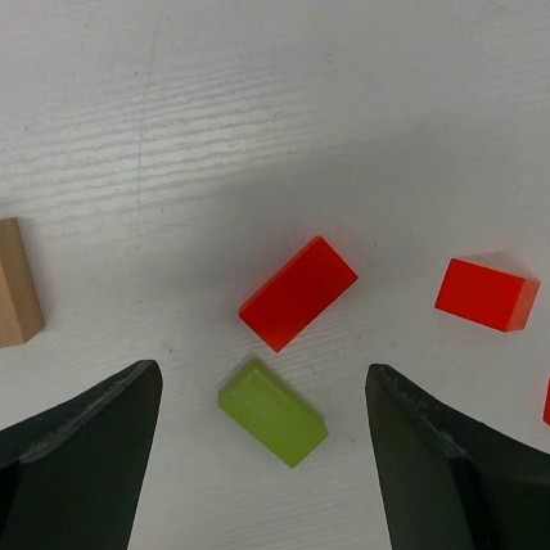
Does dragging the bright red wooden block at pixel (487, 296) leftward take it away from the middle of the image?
no
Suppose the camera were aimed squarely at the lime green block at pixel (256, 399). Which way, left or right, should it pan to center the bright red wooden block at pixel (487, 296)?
right
